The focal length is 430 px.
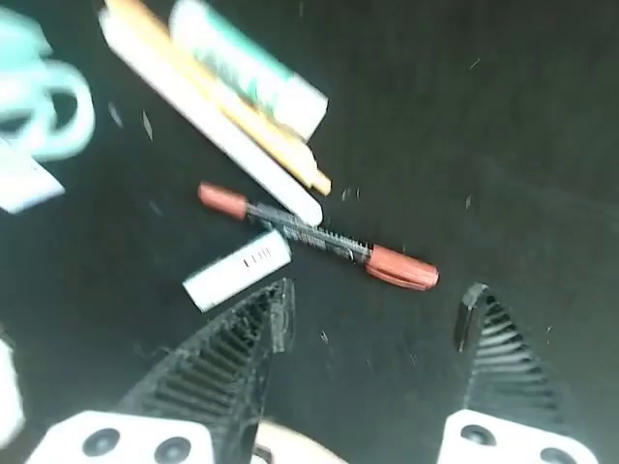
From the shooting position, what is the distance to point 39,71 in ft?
0.804

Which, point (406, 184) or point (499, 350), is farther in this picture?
point (406, 184)

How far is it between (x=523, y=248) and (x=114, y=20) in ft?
0.890

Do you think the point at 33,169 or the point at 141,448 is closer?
the point at 141,448

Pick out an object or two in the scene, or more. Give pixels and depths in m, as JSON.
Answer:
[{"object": "glue stick", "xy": [246, 67], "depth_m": 0.244}, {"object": "eraser", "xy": [238, 270], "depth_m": 0.249}, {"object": "marker", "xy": [314, 238], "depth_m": 0.261}]

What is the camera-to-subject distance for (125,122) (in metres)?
0.251

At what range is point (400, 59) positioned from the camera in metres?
0.253

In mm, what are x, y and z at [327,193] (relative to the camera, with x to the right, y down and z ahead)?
(4, -23, 260)

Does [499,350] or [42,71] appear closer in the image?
[499,350]

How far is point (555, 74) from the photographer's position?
255 millimetres

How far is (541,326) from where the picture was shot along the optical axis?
0.899 ft

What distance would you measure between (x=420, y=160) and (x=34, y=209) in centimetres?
22.9

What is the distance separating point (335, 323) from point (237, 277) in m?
0.068

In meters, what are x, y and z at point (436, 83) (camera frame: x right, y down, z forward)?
(0.067, -0.087, 0.255)

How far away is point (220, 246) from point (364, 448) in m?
0.160

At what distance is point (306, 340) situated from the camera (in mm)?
271

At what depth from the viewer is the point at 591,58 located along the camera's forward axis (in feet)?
0.836

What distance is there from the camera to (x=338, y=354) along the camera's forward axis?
0.273 meters
